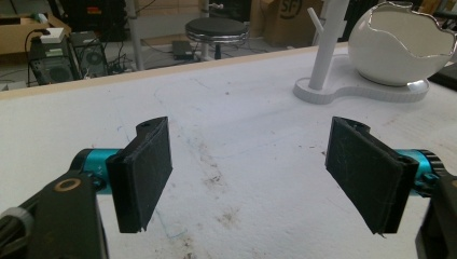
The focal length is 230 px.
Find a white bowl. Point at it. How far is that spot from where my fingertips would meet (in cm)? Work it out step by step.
Where the fingertips would meet: at (248, 144), depth ~ 11.4 cm
White bowl: at (402, 49), depth ~ 30.7 cm
Ahead = object depth - fingertip depth = 30.7 - 11.4 = 19.3 cm
Right of the fingertips ~ 22.1 cm
Down from the fingertips ~ -11.4 cm
Straight-line distance = sqrt(ahead**2 + right**2 + down**2) = sqrt(19.3**2 + 22.1**2 + (-11.4)**2) = 31.5 cm
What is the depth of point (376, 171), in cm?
7.5
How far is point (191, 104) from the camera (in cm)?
30.6
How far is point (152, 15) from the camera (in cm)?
182.2
